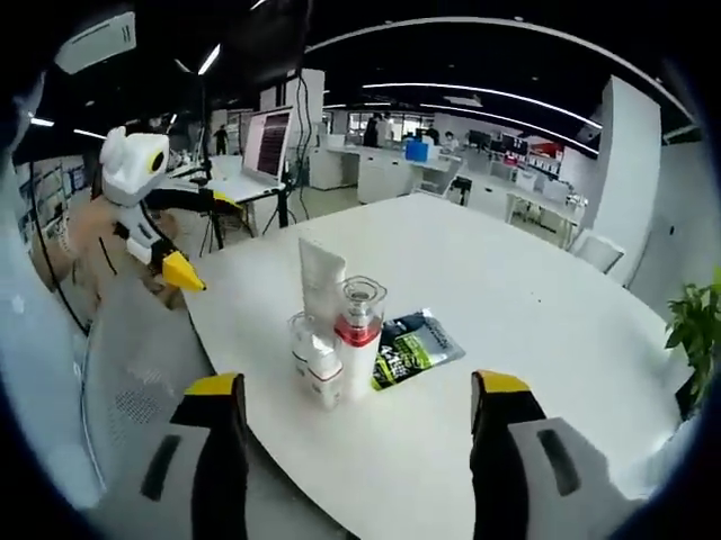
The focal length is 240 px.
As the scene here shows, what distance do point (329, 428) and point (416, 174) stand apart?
9.320 ft

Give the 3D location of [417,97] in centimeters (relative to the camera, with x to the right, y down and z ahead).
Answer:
(133.0, -388.6, 420.7)

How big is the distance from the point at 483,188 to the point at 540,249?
1.55 meters

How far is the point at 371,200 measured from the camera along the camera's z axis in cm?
307.8

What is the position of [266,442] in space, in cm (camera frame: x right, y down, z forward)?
(-10.5, 19.9, 20.2)

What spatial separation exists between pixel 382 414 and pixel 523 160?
505.1 cm

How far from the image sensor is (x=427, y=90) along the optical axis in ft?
12.95

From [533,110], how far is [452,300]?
17.929 feet

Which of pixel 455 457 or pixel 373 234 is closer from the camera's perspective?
pixel 455 457

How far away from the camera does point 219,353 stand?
0.981ft

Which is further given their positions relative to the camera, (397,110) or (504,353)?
(397,110)

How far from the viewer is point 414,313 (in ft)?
1.34

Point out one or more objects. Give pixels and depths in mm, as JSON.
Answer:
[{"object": "small white bottle", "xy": [321, 365], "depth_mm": 204}, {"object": "red collar", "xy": [361, 332], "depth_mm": 203}, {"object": "dark sachet", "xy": [411, 347], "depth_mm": 341}, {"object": "white desk", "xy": [541, 338], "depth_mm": 353}, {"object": "tall white tube", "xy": [320, 276], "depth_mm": 215}]

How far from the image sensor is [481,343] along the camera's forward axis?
35.2cm

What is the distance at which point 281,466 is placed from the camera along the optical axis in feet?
0.59

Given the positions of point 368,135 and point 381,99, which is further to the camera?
point 381,99

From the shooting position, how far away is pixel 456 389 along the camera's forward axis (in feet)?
0.92

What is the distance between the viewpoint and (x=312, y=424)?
0.762ft
